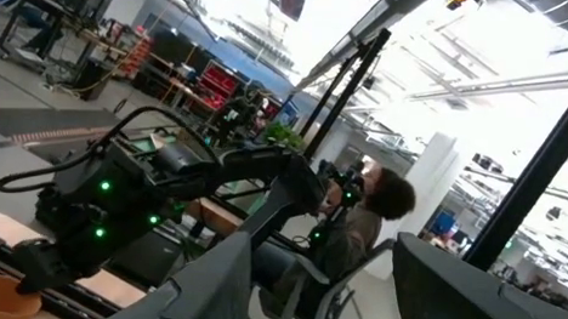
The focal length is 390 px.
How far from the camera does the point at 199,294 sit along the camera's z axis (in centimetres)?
6.9

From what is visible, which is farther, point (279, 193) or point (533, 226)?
point (533, 226)

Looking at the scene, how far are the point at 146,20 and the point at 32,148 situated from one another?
9.482 ft

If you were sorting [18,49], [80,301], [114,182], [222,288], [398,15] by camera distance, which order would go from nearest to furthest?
[222,288]
[114,182]
[80,301]
[398,15]
[18,49]

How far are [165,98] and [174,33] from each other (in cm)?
87.6

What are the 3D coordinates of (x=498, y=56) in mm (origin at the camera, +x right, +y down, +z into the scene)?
(1942, -934, 3547)

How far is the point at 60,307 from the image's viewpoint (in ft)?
1.979

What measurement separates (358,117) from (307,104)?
698mm

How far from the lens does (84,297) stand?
649 millimetres

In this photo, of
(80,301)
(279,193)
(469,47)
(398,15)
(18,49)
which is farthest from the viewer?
(18,49)

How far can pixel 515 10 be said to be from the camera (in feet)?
9.300

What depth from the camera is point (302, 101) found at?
5117 millimetres

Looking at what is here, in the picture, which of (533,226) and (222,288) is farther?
(533,226)

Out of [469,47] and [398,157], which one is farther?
[398,157]

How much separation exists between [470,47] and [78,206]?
13.202 ft

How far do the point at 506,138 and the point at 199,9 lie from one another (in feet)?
13.583

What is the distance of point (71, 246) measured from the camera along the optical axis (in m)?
0.458

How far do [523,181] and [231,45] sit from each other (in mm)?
5115

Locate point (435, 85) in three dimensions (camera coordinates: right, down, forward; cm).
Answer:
(179.5, -87.6, 466.4)

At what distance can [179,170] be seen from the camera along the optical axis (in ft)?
1.494

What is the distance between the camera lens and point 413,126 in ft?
16.525

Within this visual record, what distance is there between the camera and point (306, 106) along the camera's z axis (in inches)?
199.84

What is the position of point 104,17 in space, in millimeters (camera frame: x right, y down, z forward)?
(-2345, -1857, 5314)
